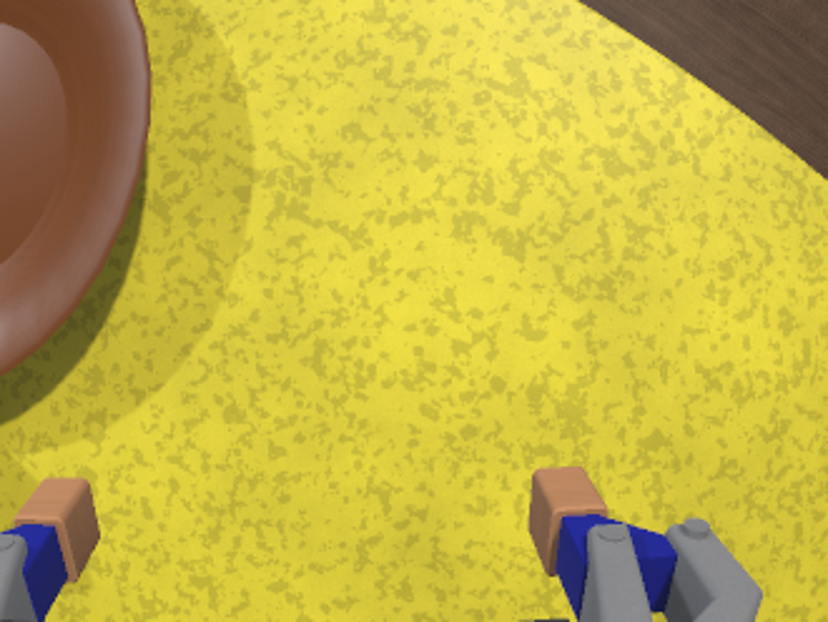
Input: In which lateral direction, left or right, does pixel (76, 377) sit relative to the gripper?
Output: Left.
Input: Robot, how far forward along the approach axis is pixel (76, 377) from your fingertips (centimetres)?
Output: ~11.4 cm.
